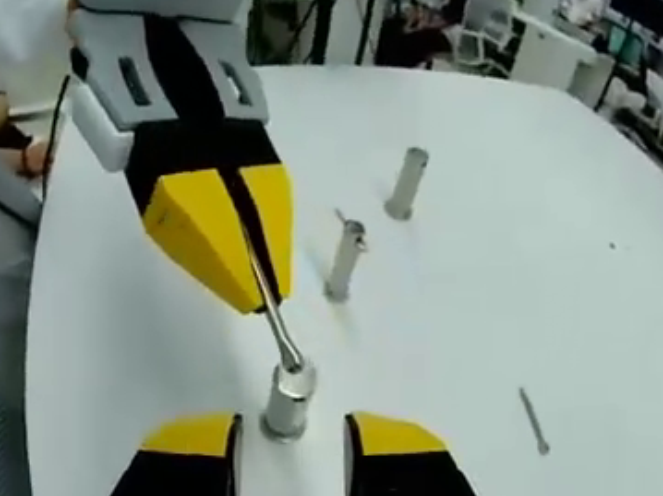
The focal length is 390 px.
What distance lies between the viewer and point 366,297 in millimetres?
278

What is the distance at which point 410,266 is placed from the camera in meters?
0.309

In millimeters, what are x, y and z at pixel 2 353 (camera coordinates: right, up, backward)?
(-228, -77, -199)

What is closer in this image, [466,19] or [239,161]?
[239,161]

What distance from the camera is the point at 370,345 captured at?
25.0 centimetres

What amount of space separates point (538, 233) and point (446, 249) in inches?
5.18

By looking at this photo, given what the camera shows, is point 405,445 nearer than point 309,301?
Yes

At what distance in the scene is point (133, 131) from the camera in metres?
0.108

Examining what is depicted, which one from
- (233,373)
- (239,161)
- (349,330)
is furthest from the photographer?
(349,330)

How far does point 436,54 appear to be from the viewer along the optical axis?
215.6 cm

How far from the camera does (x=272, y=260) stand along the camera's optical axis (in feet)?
0.400

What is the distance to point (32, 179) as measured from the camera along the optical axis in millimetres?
591

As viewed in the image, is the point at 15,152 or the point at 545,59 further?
the point at 545,59

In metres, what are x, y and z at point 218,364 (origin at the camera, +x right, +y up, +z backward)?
(-0.065, -0.070, -0.220)

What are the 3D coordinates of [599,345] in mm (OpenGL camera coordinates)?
(242, -85, -284)

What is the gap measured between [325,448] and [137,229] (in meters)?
0.215

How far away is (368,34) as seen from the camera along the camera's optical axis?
1.950 meters

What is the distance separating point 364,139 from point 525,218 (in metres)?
0.202

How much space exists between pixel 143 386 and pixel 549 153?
0.611 metres

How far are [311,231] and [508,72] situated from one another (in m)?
3.522

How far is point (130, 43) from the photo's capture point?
11.7cm

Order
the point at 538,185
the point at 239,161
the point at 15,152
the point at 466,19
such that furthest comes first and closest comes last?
the point at 466,19
the point at 15,152
the point at 538,185
the point at 239,161

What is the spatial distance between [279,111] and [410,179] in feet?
0.714
